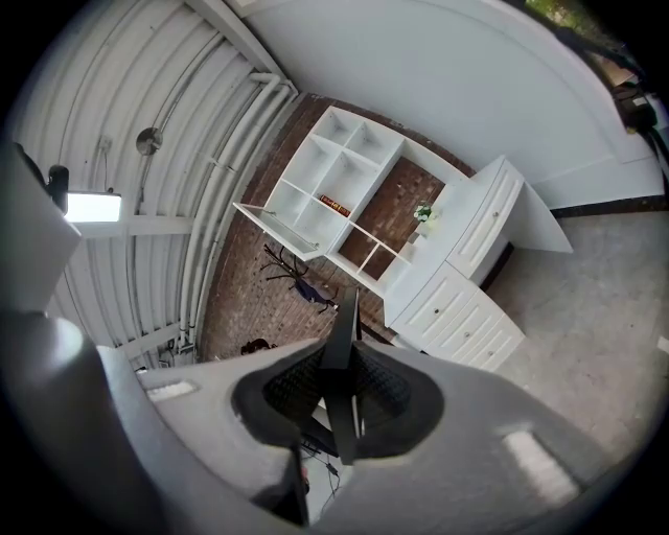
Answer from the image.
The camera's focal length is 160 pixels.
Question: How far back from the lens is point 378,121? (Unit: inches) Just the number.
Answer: 46.5

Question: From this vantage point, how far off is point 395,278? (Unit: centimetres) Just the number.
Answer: 110.6

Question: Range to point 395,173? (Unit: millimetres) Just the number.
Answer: 1210

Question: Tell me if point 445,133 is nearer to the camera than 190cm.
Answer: Yes.

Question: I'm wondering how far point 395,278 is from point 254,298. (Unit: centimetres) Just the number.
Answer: 161.9

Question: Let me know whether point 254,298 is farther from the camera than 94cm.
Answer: Yes.

